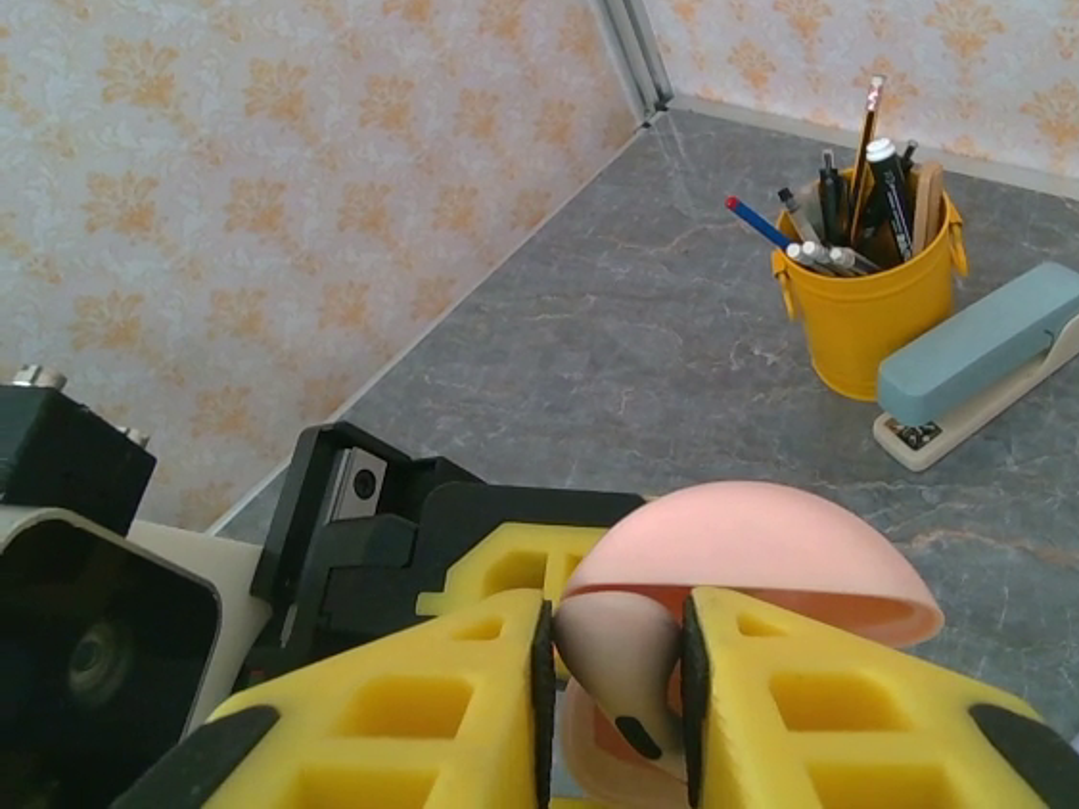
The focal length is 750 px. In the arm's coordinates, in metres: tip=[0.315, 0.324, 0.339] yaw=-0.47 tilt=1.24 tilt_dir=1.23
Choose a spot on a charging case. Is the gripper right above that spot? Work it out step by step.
Charging case: pixel (748, 551)
Going straight down, the gripper lands at: (623, 624)
Gap right in the image ≈ 0.017 m
Gap up in the image ≈ 0.005 m
Image right, in the arm's axes = (cos(yaw), sin(yaw)) = (cos(-0.47), sin(-0.47)) = (0.892, -0.453)
Image up, in the arm's axes = (-sin(yaw), cos(yaw)) = (0.453, 0.892)
Move = gap right × image right + gap up × image up = 0.017 × (0.892, -0.453) + 0.005 × (0.453, 0.892) = (0.017, -0.003) m
Goal = tip + move = (0.315, 0.324) + (0.017, -0.003) = (0.332, 0.321) m
Distance to move = √(0.017² + (-0.003)²) = 0.017 m
Lined up (within 0.02 m)? 0.017 < 0.02, so yes
